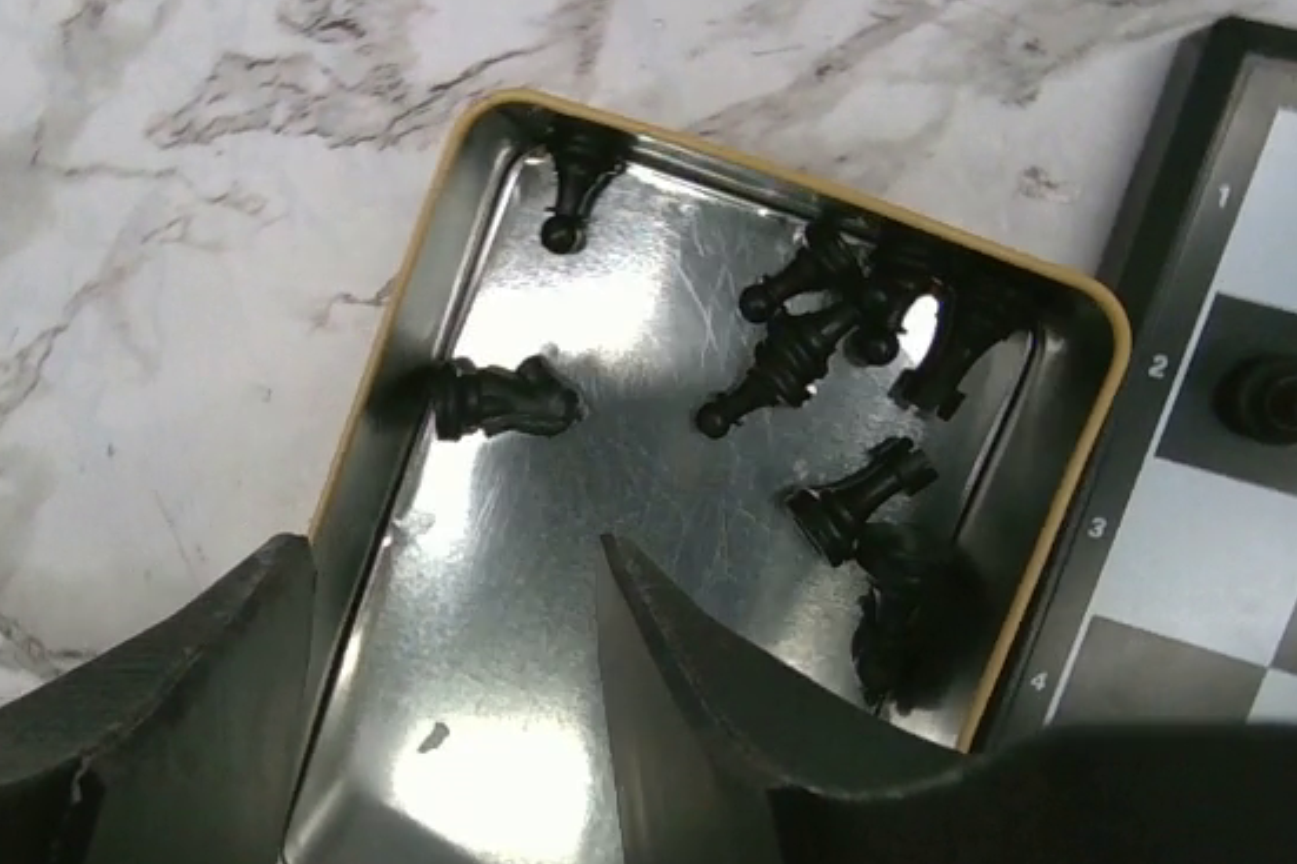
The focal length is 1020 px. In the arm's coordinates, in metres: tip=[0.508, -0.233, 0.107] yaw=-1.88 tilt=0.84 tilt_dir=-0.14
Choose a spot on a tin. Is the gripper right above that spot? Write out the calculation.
Tin: at (660, 274)
Spot straight below the gripper: (535, 494)
Gap right in the picture ~ 0.028 m
Gap up in the picture ~ 0.048 m
Picture right, in the arm's axes = (cos(yaw), sin(yaw)) = (cos(-1.88), sin(-1.88)) = (-0.304, -0.953)
Picture up, in the arm's axes = (-sin(yaw), cos(yaw)) = (0.953, -0.304)
Move = gap right * picture right + gap up * picture up = 0.028 * (-0.304, -0.953) + 0.048 * (0.953, -0.304) = (0.037, -0.041) m
New position = tip + move = (0.508, -0.233) + (0.037, -0.041) = (0.545, -0.274) m
Length of the move = sqrt(0.037**2 + (-0.041)**2) = 0.055 m
Lined up (within 0.02 m)? 0.055 >= 0.02, so no
